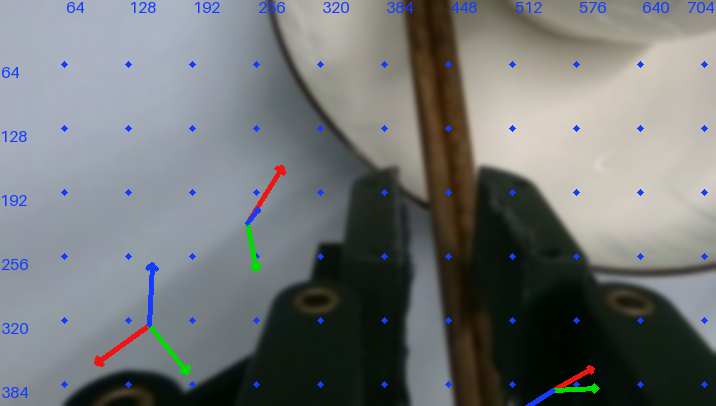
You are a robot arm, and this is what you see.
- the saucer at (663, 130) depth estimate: 167 mm
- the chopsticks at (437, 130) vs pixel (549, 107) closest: The chopsticks at (437, 130)
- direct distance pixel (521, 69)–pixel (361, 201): 107 mm
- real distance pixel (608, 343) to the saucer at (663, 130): 129 mm
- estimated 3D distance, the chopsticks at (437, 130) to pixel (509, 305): 45 mm
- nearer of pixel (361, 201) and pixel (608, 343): Pixel (608, 343)
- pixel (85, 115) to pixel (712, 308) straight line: 191 mm
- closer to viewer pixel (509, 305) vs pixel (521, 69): Pixel (509, 305)
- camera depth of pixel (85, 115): 166 mm
